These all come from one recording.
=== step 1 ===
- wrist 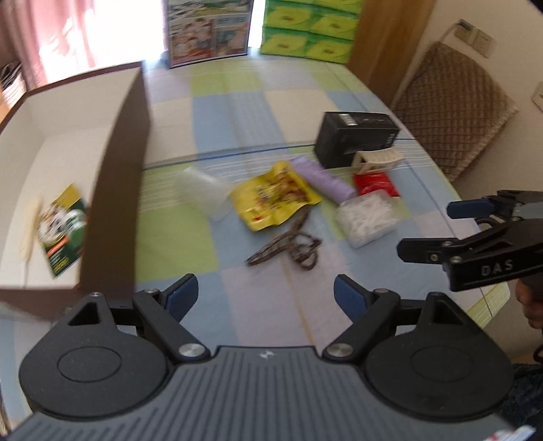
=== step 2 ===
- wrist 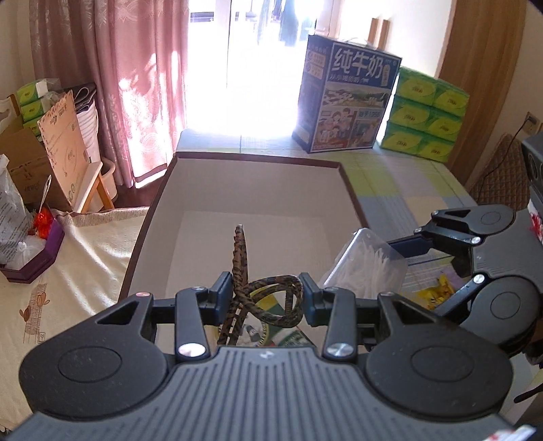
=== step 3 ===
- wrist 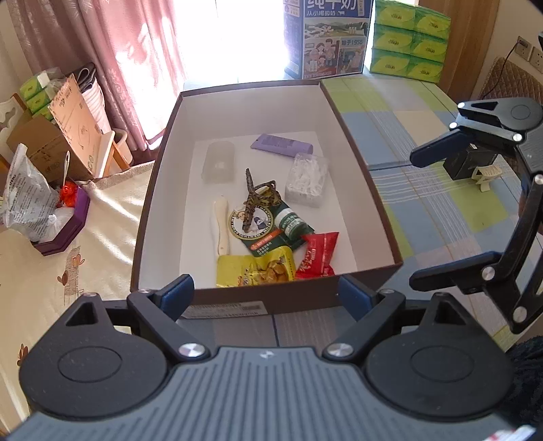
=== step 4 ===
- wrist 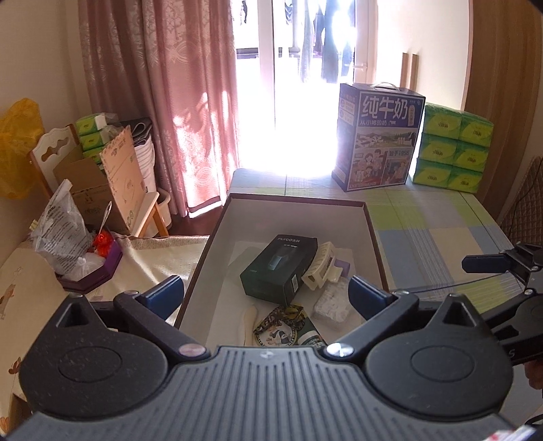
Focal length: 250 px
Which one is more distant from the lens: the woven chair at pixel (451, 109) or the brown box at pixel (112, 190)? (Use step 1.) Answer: woven chair
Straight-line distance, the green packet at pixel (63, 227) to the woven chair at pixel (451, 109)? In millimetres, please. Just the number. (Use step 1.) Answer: 1079
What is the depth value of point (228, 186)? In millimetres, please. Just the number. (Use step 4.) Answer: 1726
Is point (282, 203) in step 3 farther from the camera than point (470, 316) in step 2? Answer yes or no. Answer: yes
